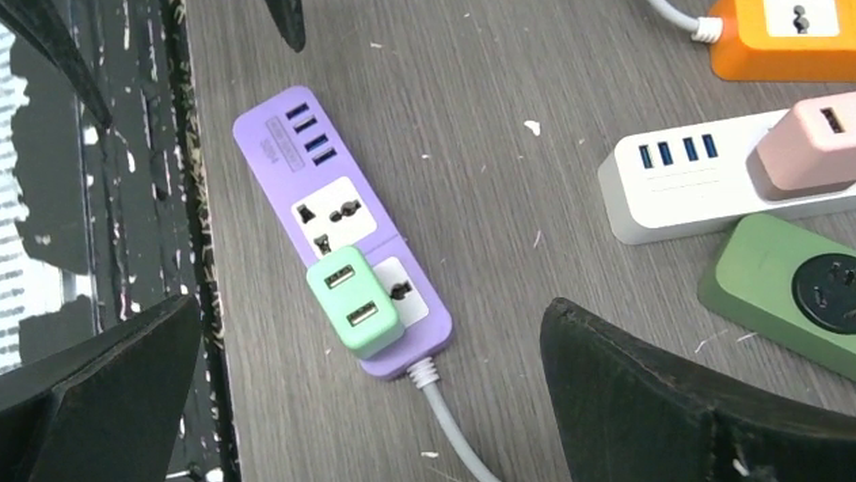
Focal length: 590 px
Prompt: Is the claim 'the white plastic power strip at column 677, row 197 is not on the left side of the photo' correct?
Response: Yes

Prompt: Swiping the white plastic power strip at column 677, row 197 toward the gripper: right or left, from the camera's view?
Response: Left

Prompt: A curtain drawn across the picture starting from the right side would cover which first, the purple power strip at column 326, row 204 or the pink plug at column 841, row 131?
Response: The pink plug

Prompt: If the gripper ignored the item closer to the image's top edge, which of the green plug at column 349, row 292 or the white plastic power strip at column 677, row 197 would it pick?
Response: The green plug

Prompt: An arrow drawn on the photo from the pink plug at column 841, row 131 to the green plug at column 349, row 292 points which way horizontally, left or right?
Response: Left

